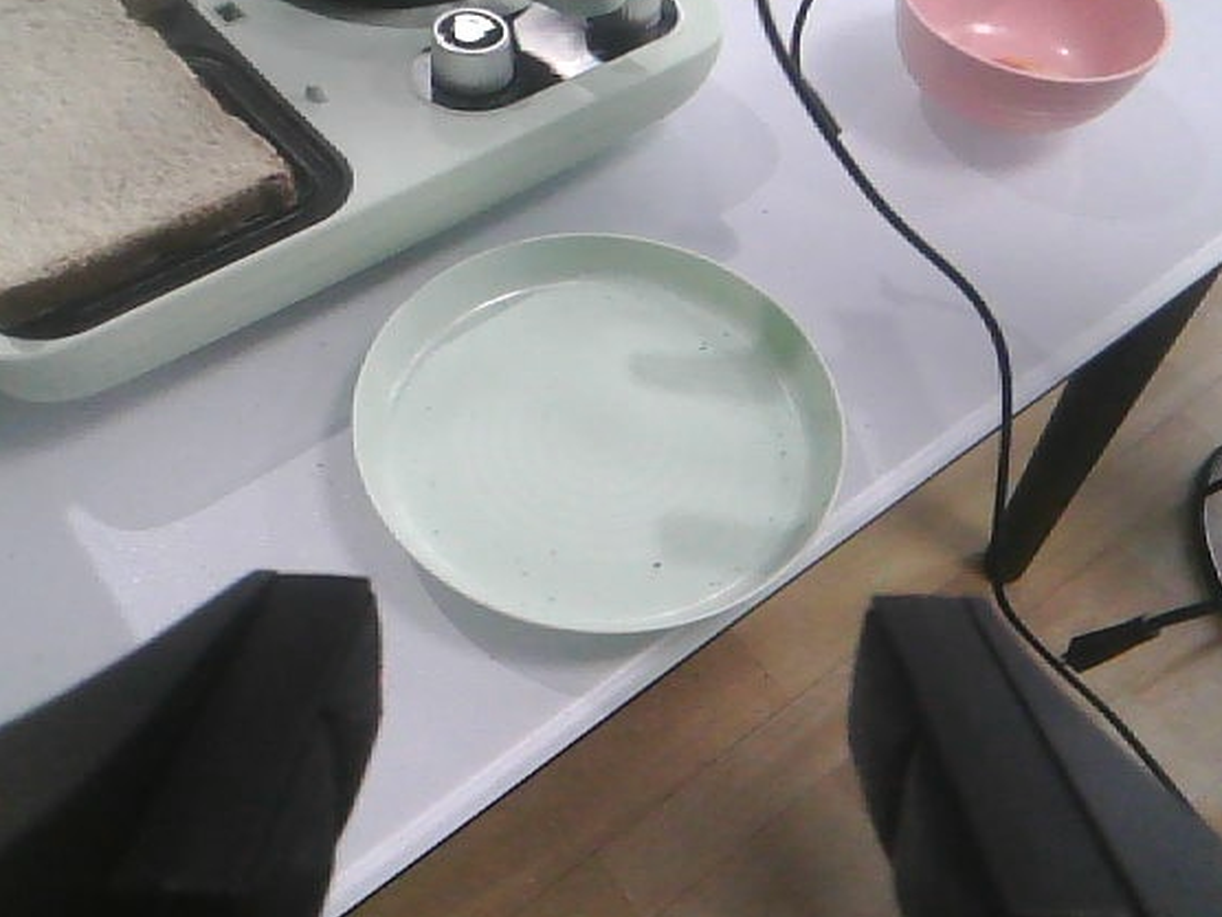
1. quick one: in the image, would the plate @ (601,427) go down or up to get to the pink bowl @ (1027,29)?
up
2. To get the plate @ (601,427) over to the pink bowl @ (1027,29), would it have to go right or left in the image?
right
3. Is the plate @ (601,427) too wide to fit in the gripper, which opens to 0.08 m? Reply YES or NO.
YES
